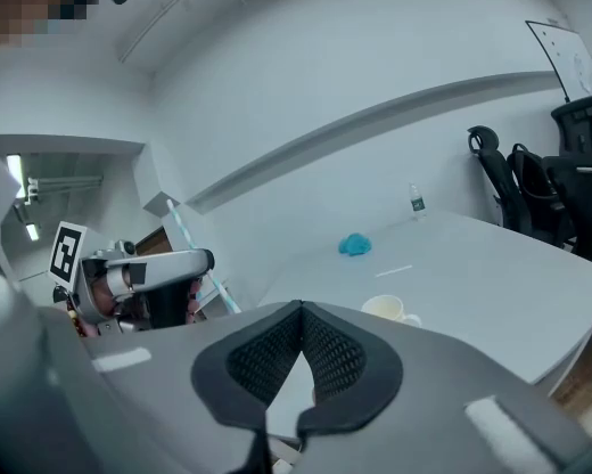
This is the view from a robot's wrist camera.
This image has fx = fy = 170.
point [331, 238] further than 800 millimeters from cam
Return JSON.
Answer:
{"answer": true}
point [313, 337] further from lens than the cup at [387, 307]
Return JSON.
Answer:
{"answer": false}
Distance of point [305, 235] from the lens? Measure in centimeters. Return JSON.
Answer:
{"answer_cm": 129}
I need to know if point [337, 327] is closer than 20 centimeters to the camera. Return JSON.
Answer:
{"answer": true}
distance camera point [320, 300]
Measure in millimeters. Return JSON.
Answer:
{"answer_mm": 578}
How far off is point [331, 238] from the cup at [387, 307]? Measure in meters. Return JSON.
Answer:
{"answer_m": 0.93}
